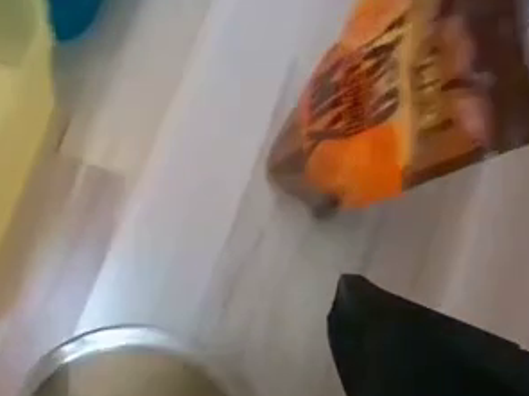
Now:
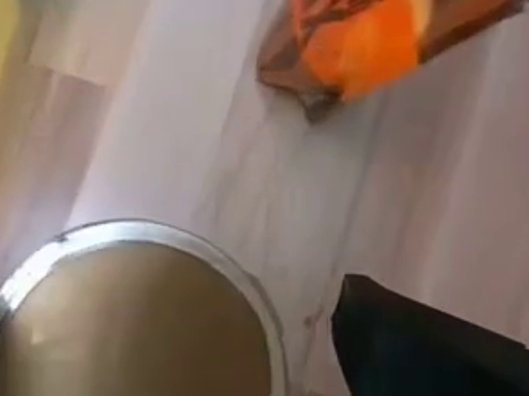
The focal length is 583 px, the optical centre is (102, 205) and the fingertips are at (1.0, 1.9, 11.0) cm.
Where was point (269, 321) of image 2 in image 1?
out of view
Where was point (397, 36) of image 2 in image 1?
[384, 163]
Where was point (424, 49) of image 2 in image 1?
[406, 178]
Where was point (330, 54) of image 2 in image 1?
[330, 168]
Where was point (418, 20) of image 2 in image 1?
[402, 152]
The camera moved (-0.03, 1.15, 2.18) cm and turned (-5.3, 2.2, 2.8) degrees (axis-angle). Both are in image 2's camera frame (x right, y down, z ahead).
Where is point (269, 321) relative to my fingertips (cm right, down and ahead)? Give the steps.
Same point in image 1: out of view, so can't triangulate
Estimated depth ≈ 10.9 cm
Right of the camera = (x - centre x) · depth / focal length = (269 - 102) · 10.9 / 583 = 3.1 cm
Down from the camera = (y - centre y) · depth / focal length = (321 - 205) · 10.9 / 583 = 2.2 cm
Offset = (right, down, depth) - fingertips = (3.1, 2.2, 10.9) - (1.0, 1.9, 11.0) = (2.1, 0.3, -0.1) cm
Between the fingers? maybe
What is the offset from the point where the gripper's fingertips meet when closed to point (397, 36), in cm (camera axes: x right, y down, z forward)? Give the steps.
Same point in image 1: (384, 163)
Lens distortion: small
With the camera's turn undone = (384, 163) rotated by (5.3, -2.2, -2.8) degrees = (356, 96)
Parallax in y = 96 - 36 = 60 px
Pixels from centre = 96 - 205 = -109 px
Depth = (focal length · move down - pixels from centre · move ahead) / parallax = (583 · 1.15 - (-109) · 2.18) / 60 = (670.45 - (-237.62)) / 60 = 908.07 / 60 = 15.1 cm
Right of the camera = (x - centre x) · depth / focal length = (397 - 102) · 15.1 / 583 = 7.6 cm
Down from the camera = (y - centre y) · depth / focal length = (36 - 205) · 15.1 / 583 = -4.4 cm
Offset = (right, down, depth) - fingertips = (7.6, -4.4, 15.1) - (1.0, 1.9, 11.0) = (6.6, -6.3, 4.1) cm
Between the fingers? no
